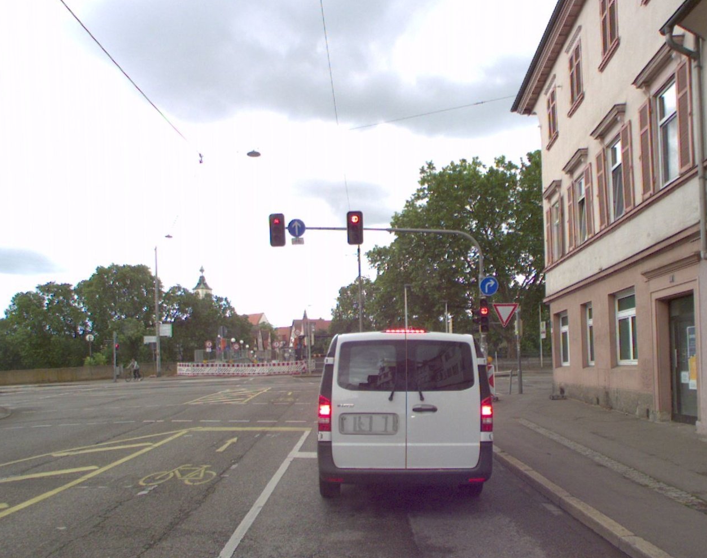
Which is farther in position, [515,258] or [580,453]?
[515,258]

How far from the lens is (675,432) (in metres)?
9.52

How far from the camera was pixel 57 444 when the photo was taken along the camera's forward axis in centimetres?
1006

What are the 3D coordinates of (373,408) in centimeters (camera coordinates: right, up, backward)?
(20, -130, -542)

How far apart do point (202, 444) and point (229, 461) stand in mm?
1865

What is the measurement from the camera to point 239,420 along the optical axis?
43.4 ft

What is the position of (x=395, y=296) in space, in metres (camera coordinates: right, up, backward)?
(3.80, -1.65, -48.84)

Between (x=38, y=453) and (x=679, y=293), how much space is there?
39.1 ft

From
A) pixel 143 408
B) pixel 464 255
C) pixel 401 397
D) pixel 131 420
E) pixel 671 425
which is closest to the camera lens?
pixel 401 397

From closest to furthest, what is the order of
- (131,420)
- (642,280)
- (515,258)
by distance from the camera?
1. (642,280)
2. (131,420)
3. (515,258)

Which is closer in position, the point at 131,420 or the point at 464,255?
the point at 131,420

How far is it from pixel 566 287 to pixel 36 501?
15.1 meters

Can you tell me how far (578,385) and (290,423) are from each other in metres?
8.92

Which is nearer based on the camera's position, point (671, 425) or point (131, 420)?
point (671, 425)

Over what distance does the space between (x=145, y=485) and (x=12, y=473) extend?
7.98ft

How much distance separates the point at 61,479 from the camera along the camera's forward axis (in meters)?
7.09

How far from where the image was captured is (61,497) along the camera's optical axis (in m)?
6.08

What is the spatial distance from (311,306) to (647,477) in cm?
3509

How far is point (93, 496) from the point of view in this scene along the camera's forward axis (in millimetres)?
6119

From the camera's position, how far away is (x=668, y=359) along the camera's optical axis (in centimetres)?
1098

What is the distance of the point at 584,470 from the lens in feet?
22.1

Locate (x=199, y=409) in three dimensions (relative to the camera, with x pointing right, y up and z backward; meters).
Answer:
(-4.48, -3.79, -15.72)

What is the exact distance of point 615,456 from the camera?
7.74 m
